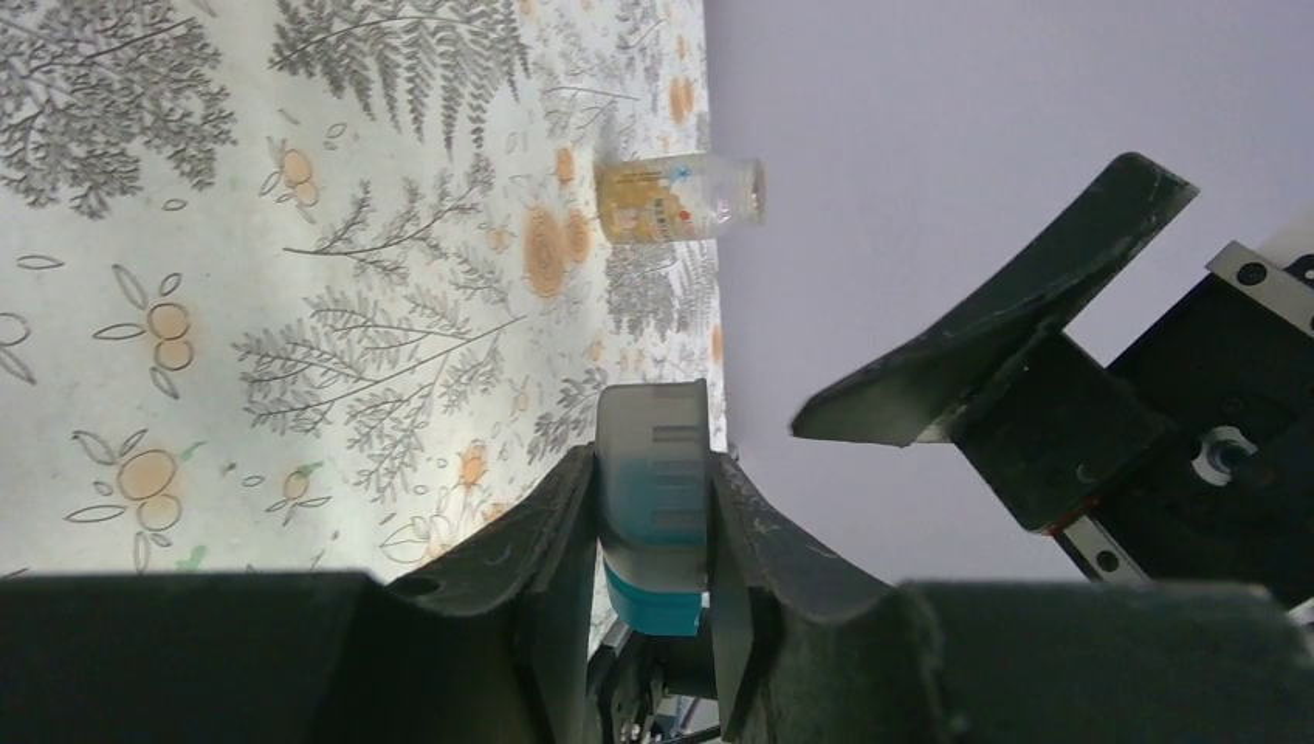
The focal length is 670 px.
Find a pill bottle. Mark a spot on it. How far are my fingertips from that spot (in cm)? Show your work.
Where the fingertips would meet: pixel (650, 463), depth ≈ 14.9 cm
Pill bottle: pixel (677, 197), depth ≈ 38.6 cm
Forward = object depth − fingertip depth = 38.6 − 14.9 = 23.7 cm
Right of the fingertips ≈ 1.2 cm
Down from the fingertips ≈ -12.4 cm
Distance = √(forward² + right² + down²) = √(23.7² + 1.2² + (-12.4)²) = 26.8 cm
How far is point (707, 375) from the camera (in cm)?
64.8
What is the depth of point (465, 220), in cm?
27.6
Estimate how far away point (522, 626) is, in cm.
6.4
